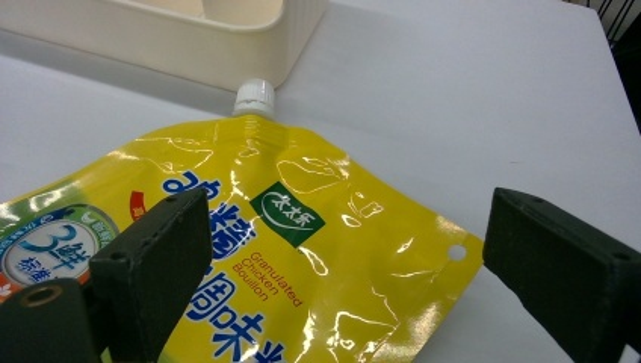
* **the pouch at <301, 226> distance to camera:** 5.7 inches
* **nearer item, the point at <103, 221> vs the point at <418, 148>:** the point at <103, 221>
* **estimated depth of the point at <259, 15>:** 8.9 inches
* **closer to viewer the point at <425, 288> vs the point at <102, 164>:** the point at <425, 288>
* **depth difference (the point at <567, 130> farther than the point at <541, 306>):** 4.9 inches
